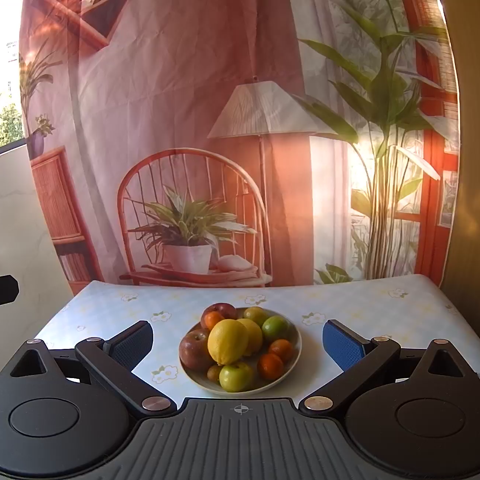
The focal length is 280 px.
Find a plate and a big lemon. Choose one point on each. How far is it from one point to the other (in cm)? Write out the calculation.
Plate: pixel (260, 385), depth ≈ 36.3 cm
Big lemon: pixel (229, 337), depth ≈ 35.6 cm
Gap across the image ≈ 8.7 cm
Depth gap = 36.3 - 35.6 = 0.7 cm
Distance = √(gap across the image² + depth gap²) = √(8.7² + 0.7²) = 8.7 cm
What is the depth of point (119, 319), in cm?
56.2
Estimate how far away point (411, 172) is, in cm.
53.8
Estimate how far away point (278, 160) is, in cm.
59.0
